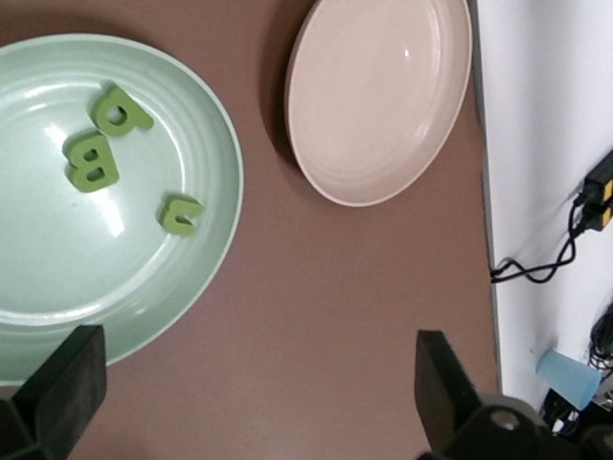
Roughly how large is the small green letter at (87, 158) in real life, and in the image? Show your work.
Real size ≈ 3.2 cm
Edges: (79, 134), (98, 188)
Size in the image = sqrt((98 - 79)^2 + (188 - 134)^2) = 57 px
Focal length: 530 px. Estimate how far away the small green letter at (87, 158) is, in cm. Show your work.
Depth = focal length * real size / size in the image = 530 * 3.2 / 57 = 29.8 cm
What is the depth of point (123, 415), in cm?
37.3
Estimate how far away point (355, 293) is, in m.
0.507
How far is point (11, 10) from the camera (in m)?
0.253
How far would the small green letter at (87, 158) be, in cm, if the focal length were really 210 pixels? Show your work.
Depth = focal length * real size / size in the image = 210 * 3.2 / 57 = 11.8 cm
